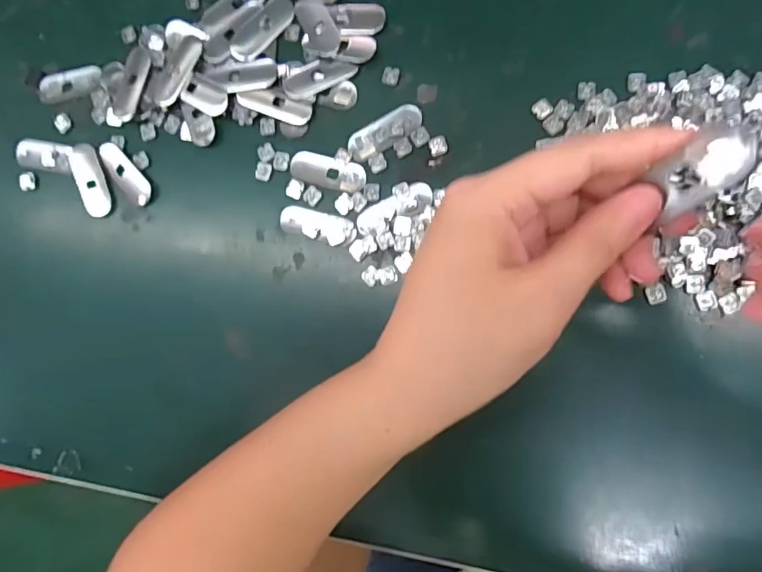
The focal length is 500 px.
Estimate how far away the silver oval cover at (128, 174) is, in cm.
34.0
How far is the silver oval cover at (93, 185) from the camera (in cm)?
34.7
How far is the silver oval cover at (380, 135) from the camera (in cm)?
31.8
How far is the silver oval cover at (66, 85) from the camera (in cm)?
35.6
